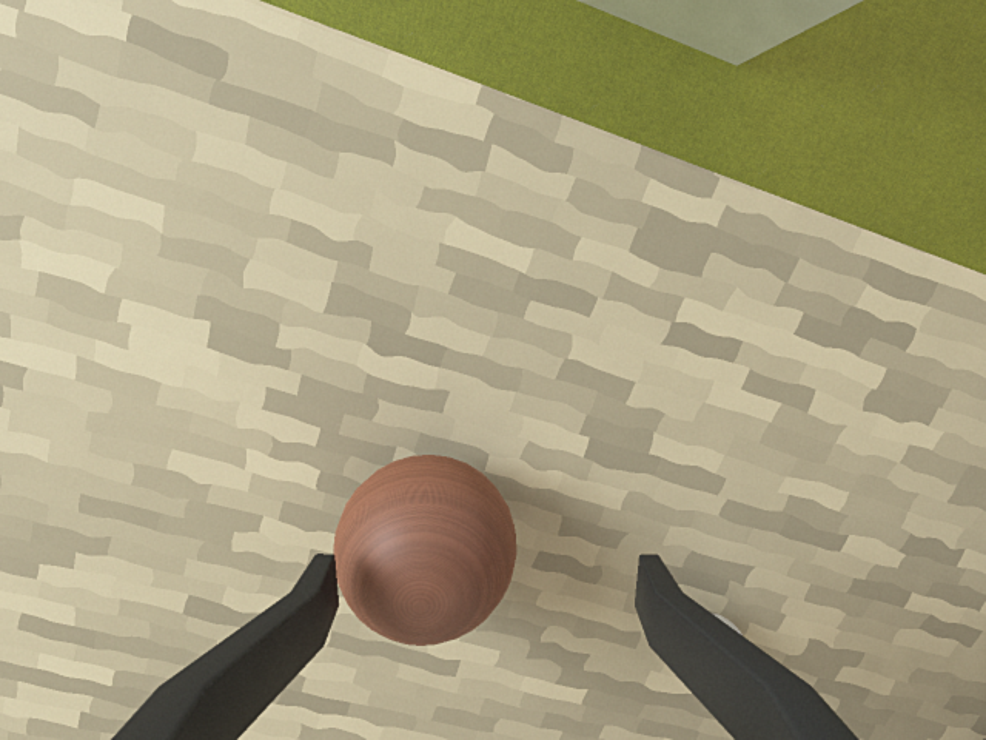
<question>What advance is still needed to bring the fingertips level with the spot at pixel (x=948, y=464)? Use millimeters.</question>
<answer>approx. 76 millimetres</answer>
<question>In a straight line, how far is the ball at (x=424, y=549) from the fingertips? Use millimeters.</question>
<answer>approx. 22 millimetres</answer>
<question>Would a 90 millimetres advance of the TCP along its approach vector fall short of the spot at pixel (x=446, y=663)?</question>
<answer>no</answer>
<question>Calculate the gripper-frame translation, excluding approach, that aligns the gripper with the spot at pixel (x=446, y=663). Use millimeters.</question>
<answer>20 millimetres left / 95 millimetres down</answer>
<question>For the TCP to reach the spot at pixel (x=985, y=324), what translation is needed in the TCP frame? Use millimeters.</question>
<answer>205 millimetres right / 64 millimetres up / 78 millimetres forward</answer>
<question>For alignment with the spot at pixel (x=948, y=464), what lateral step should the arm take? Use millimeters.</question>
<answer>204 millimetres right</answer>
